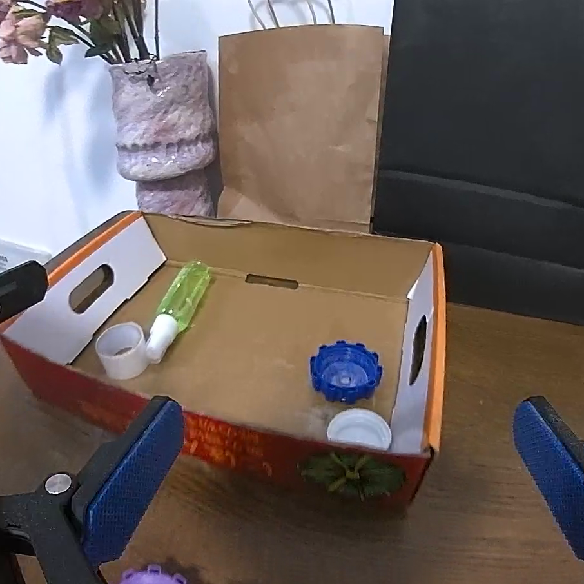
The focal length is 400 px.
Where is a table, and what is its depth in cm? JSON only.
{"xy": [492, 496], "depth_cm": 21.5}
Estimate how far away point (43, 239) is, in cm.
70.4
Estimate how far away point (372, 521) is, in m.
0.202
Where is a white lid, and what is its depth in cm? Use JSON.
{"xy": [360, 429], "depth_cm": 24.6}
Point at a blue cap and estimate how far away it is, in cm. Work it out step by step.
Pixel: (345, 371)
Endpoints: (309, 366), (381, 377)
Size in pixels = sqrt((381 - 309)^2 + (377 - 366)^2) = 73 px
Physical size ≈ 5.3 cm
Distance = focal length * physical size / size in pixels = 400 * 5.3 / 73 = 29.0 cm
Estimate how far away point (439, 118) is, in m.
0.316
